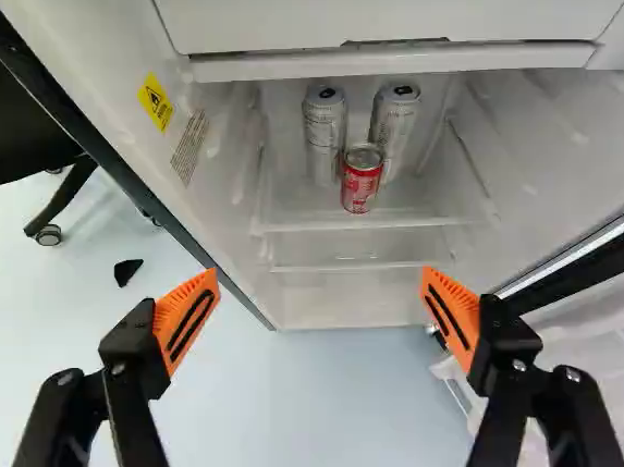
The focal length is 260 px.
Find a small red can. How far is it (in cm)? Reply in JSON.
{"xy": [364, 160], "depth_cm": 35.0}
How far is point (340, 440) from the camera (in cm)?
57.4
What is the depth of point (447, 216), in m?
0.546
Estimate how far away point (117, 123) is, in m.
0.150
